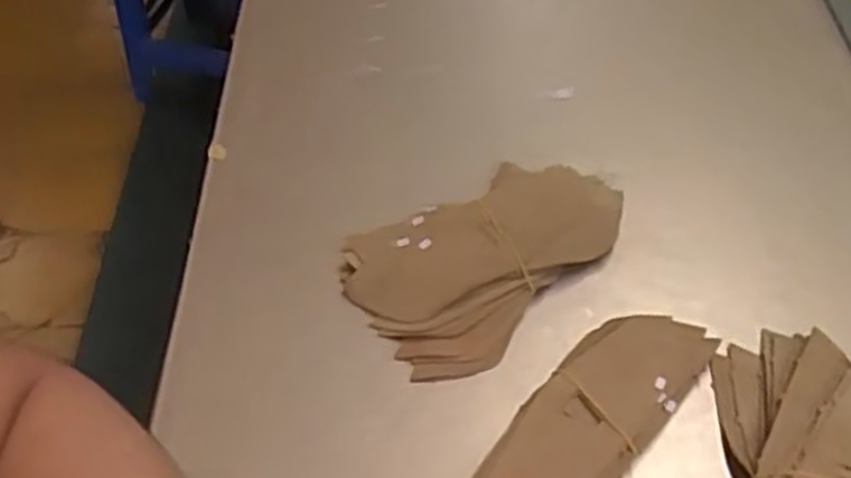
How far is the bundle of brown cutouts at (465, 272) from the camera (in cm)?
55.7
